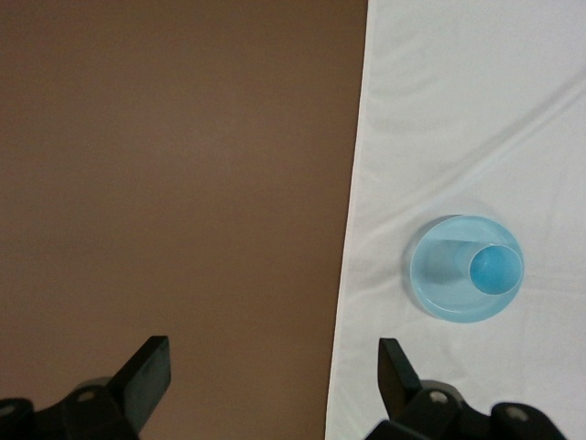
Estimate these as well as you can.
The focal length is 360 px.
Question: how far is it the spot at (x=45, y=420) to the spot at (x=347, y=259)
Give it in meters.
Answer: I get 0.540 m.

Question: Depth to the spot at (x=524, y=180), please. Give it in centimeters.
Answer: The camera is 57.9 cm from the spot at (x=524, y=180).

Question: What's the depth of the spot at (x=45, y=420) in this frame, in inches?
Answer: 4.0 in.

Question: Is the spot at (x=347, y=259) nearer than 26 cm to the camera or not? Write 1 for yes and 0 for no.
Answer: 0

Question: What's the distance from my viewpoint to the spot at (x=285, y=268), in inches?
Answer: 24.7 in, roughly.

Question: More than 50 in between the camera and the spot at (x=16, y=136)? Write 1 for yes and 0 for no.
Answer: 0

